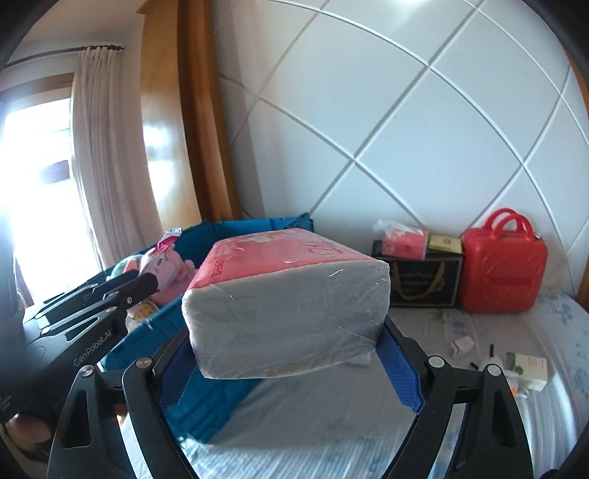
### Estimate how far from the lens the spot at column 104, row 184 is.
It's about 1.030 m away.

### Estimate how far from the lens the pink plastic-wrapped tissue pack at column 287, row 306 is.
It's about 0.086 m away.

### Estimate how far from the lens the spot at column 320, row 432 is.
It's about 0.330 m away.

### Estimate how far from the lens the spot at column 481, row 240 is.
It's about 0.442 m away.

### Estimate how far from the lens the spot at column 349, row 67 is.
It's about 0.528 m away.

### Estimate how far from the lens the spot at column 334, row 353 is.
It's about 0.095 m away.

